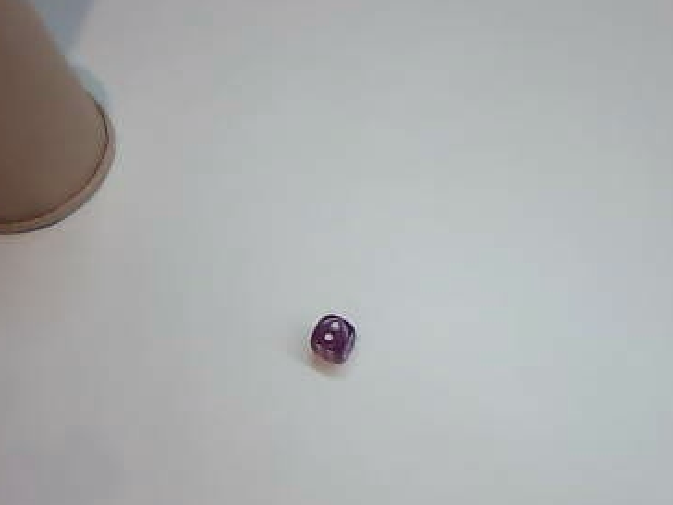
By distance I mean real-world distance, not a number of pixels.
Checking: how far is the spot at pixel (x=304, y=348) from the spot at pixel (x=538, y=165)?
~119 mm.
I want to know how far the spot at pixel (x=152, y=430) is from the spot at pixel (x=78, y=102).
~122 mm.
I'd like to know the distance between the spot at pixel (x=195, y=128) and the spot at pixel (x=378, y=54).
~83 mm.
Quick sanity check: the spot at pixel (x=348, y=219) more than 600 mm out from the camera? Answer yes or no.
No.
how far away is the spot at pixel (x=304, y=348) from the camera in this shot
~295 mm.
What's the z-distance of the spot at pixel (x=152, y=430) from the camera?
~283 mm.
